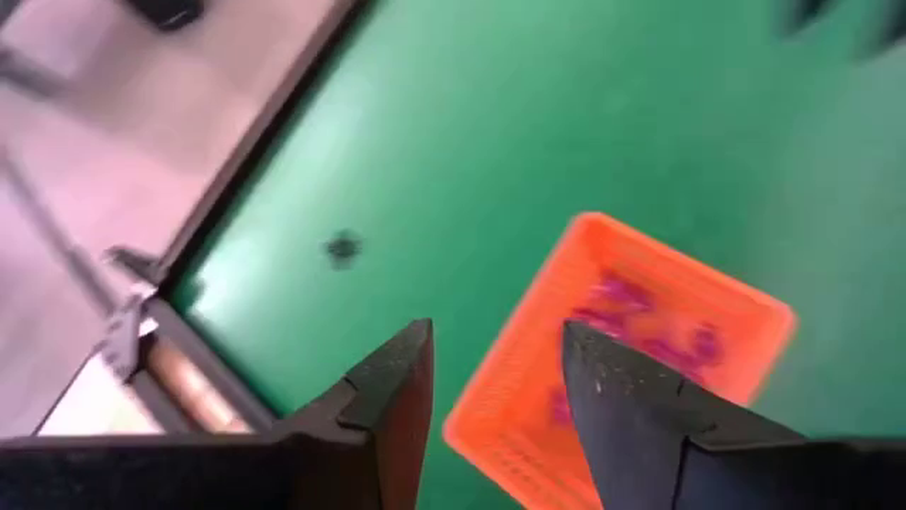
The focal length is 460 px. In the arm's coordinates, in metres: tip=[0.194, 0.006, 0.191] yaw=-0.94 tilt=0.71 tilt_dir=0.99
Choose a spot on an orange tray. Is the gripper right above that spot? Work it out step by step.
Orange tray: at (617, 282)
Where the gripper would land: (566, 381)
Error right in the picture ≈ 0.037 m
Error up in the picture ≈ 0.061 m
Picture right, in the arm's axes = (cos(yaw), sin(yaw)) = (cos(-0.94), sin(-0.94)) = (0.590, -0.808)
Picture up, in the arm's axes = (-sin(yaw), cos(yaw)) = (0.808, 0.590)
Move = error right · picture right + error up · picture up = 0.037 · (0.590, -0.808) + 0.061 · (0.808, 0.590) = (0.071, 0.006) m
New position = tip + move = (0.194, 0.006) + (0.071, 0.006) = (0.265, 0.012) m
Distance to move = √(0.071² + 0.006²) = 0.071 m
Lined up (within 0.02 m)? 0.071 ≥ 0.02, so no
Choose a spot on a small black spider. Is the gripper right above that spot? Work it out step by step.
Small black spider: at (344, 247)
Where the gripper would land: (566, 381)
Error right in the picture ≈ -0.173 m
Error up in the picture ≈ 0.110 m
Picture right, in the arm's axes = (cos(yaw), sin(yaw)) = (cos(-0.94), sin(-0.94)) = (0.590, -0.808)
Picture up, in the arm's axes = (-sin(yaw), cos(yaw)) = (0.808, 0.590)
Move = error right · picture right + error up · picture up = -0.173 · (0.590, -0.808) + 0.110 · (0.808, 0.590) = (-0.013, 0.205) m
New position = tip + move = (0.194, 0.006) + (-0.013, 0.205) = (0.181, 0.211) m
Distance to move = √((-0.013)² + 0.205²) = 0.205 m
Lined up (within 0.02 m)? 0.205 ≥ 0.02, so no
